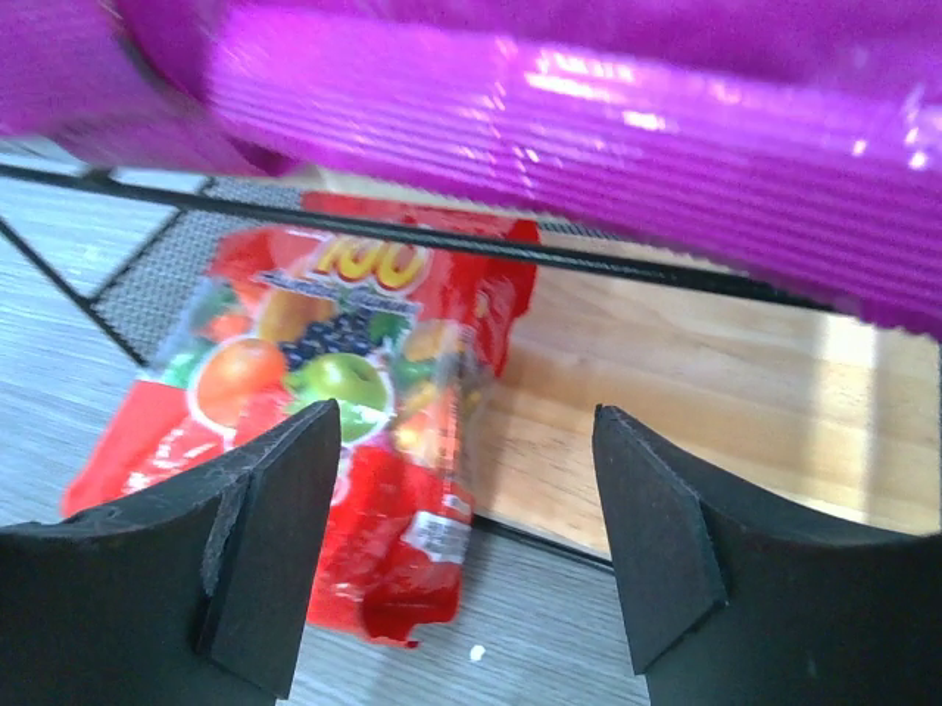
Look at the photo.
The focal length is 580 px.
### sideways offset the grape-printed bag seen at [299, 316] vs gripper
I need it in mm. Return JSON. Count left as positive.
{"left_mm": 63}

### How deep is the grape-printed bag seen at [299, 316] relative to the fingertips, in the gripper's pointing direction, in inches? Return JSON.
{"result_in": 2.7}

